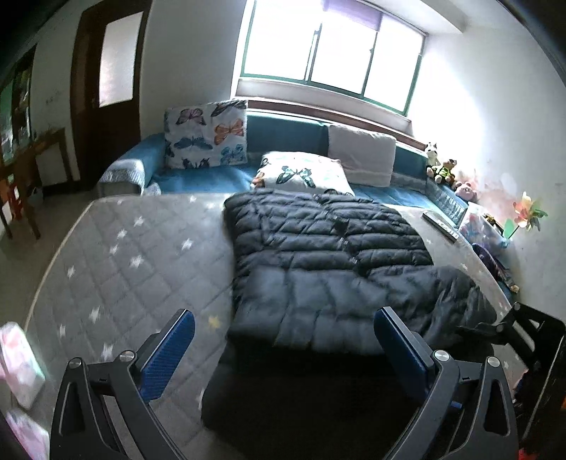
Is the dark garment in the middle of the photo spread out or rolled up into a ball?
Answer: It is spread out.
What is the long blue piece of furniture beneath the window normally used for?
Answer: Sitting on
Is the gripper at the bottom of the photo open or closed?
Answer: Open
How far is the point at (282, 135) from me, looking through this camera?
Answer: 1479 mm.
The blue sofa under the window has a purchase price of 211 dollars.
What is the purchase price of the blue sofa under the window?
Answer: The blue sofa's purchase price is 211 dollars.
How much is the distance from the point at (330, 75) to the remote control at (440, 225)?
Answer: 2217 mm.
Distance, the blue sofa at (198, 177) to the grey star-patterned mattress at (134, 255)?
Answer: 1028 mm.
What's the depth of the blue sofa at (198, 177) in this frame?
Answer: 1220 mm.
